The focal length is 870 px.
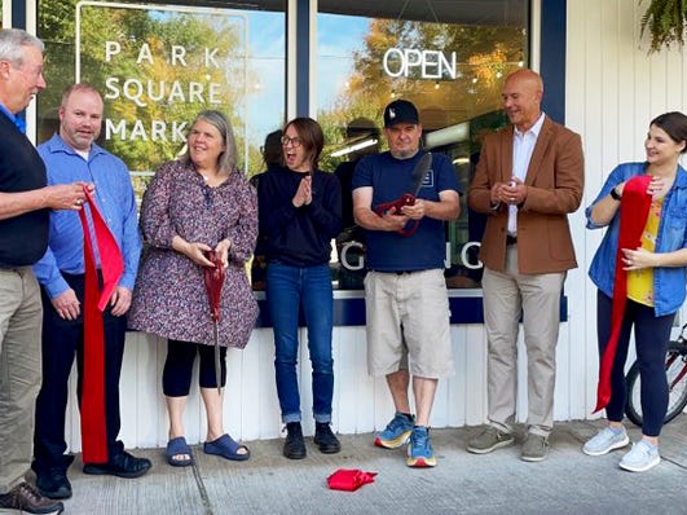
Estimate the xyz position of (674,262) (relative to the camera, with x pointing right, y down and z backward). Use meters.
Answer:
(1.53, 0.02, -4.06)

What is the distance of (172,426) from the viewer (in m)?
4.13

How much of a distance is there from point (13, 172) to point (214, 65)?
5.64 feet

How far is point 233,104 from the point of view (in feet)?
15.0

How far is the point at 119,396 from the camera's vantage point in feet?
13.6

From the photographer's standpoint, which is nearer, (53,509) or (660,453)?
(53,509)

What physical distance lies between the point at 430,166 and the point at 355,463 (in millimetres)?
1481

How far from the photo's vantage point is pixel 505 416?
4.43 meters

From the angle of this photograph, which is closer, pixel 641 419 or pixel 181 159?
pixel 181 159

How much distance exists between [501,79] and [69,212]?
259 cm

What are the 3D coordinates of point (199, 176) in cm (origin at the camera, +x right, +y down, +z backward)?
(-67, -38, -402)

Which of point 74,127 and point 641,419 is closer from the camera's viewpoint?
point 74,127

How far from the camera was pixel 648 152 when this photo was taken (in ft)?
13.5

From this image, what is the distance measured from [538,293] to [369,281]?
830mm

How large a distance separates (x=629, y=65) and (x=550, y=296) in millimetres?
1623

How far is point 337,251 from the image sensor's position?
4676 millimetres

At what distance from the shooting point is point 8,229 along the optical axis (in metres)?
3.03

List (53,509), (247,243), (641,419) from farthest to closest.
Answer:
(641,419)
(247,243)
(53,509)

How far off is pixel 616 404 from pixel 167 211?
7.91ft

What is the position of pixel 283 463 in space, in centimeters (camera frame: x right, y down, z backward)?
(-29, 99, -416)

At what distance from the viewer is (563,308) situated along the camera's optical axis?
4858mm

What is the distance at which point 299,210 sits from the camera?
4199mm

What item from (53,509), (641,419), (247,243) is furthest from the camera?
(641,419)
